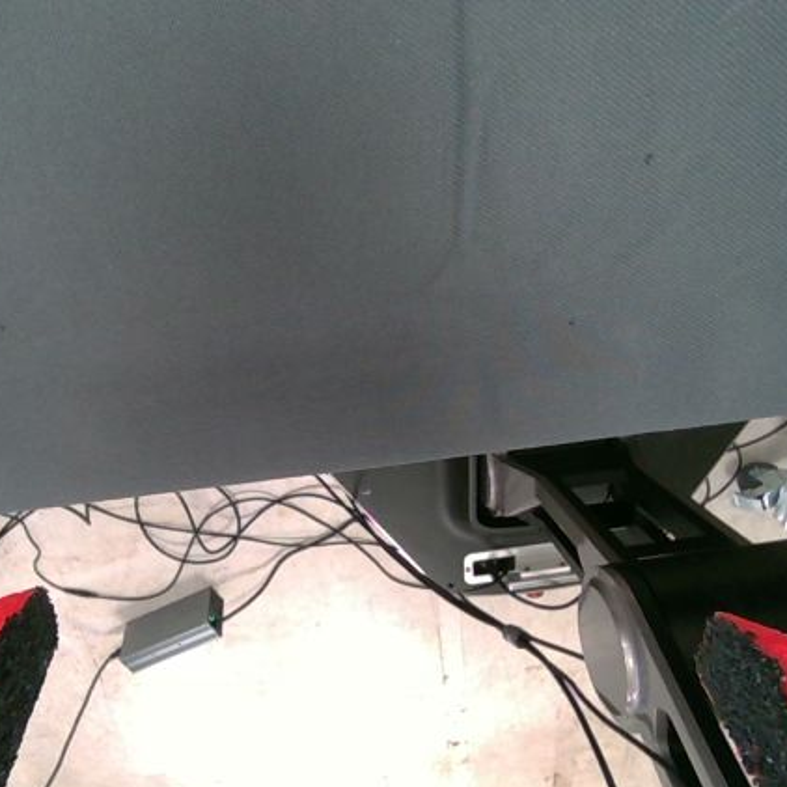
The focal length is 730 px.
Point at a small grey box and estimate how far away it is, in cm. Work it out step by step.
Location: (185, 623)
Endpoints: (122, 649), (222, 608)
Apparent size = √((222 − 122)² + (649 − 608)²) = 108 px
True size ≈ 21.7 cm
Distance = focal length × true size ÷ apparent size = 730 × 21.7 ÷ 108 = 146.7 cm
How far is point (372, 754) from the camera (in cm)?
175.6
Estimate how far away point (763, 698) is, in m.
0.085
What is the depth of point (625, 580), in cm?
51.7
